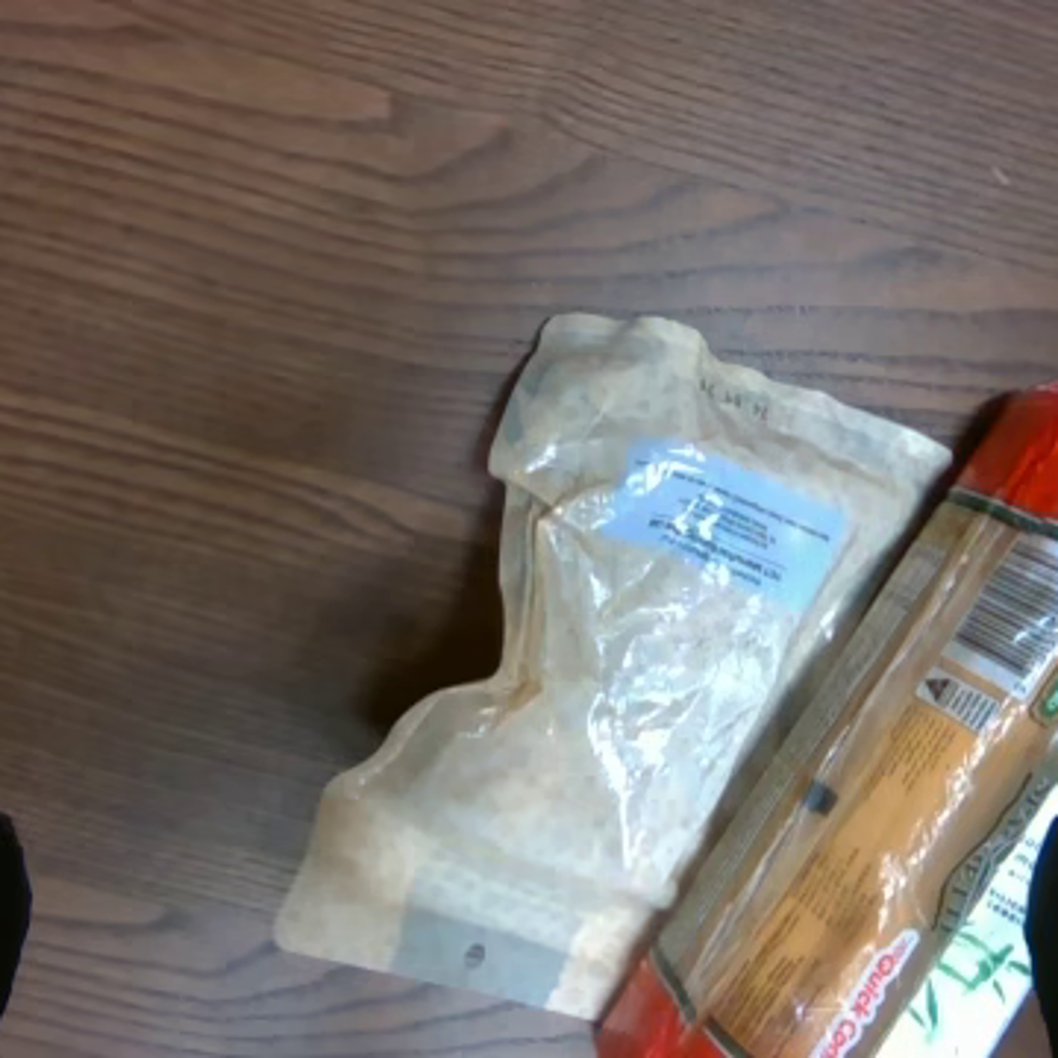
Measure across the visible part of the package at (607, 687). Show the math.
True size ~ 21.7 cm
Edges: (468, 984), (756, 373)
Size in pixels = sqrt((756 - 468)**2 + (984 - 373)**2) = 675 px
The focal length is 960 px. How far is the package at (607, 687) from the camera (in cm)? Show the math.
Depth = focal length * true size / size in pixels = 960 * 21.7 / 675 = 30.9 cm
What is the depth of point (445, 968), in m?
0.302
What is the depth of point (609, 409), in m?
0.282
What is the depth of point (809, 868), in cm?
28.8
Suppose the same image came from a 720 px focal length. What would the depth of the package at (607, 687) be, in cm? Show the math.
Depth = focal length * true size / size in pixels = 720 * 21.7 / 675 = 23.1 cm
